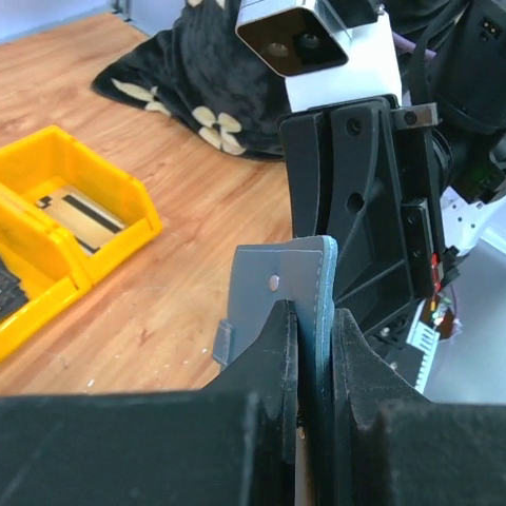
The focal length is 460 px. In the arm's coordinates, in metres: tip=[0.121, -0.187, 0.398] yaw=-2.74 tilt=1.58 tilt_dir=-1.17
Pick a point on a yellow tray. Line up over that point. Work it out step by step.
Yellow tray: pixel (41, 306)
Going straight down, the gripper lands: below the picture
Error right in the picture ≈ -0.181 m
Error up in the picture ≈ 0.175 m
Picture right, in the arm's axes = (cos(yaw), sin(yaw)) = (cos(-2.74), sin(-2.74)) = (-0.920, -0.391)
Picture up, in the arm's axes = (-sin(yaw), cos(yaw)) = (0.391, -0.920)
Move = error right · picture right + error up · picture up = -0.181 · (-0.920, -0.391) + 0.175 · (0.391, -0.920) = (0.235, -0.090) m
Goal = tip + move = (0.121, -0.187) + (0.235, -0.090) = (0.356, -0.277) m
Distance to move = √(0.235² + (-0.090)²) = 0.252 m
Lined up before the move (within 0.02 m)? 0.252 ≥ 0.02, so no
